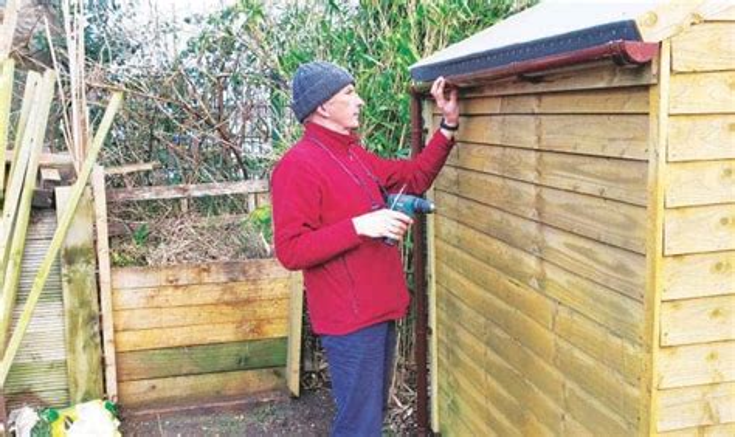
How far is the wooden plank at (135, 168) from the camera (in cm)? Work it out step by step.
Edges: (104, 172), (160, 164)
True span ≈ 36.8 cm
Span in pixels = sqrt((160 - 104)^2 + (172 - 164)^2) = 57 px
Focal length ≈ 770 px
Distance = focal length * true span / span in pixels = 770 * 36.8 / 57 = 497.1 cm
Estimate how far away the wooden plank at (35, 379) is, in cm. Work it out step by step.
Edges: (6, 378), (66, 374)
True span ≈ 33.2 cm
Span in pixels = sqrt((66 - 6)^2 + (378 - 374)^2) = 60 px
Distance = focal length * true span / span in pixels = 770 * 33.2 / 60 = 426.1 cm
